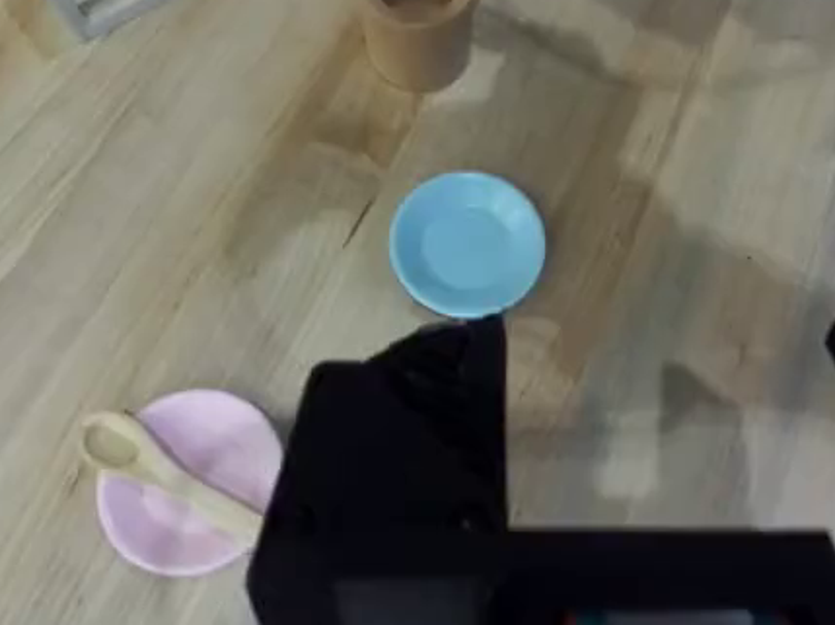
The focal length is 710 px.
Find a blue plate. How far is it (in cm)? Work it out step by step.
Pixel: (468, 226)
Endpoints: (390, 245), (544, 245)
Span in pixels = 544 − 390 = 154 px
True span ≈ 7.8 cm
Distance = focal length × true span ÷ span in pixels = 710 × 7.8 ÷ 154 = 36.0 cm
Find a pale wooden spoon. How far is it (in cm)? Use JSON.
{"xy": [121, 450], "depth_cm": 30.8}
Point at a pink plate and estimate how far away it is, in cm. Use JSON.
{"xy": [213, 431], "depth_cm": 32.2}
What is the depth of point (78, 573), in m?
0.306
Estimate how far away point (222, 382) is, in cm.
33.7
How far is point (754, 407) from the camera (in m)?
0.362
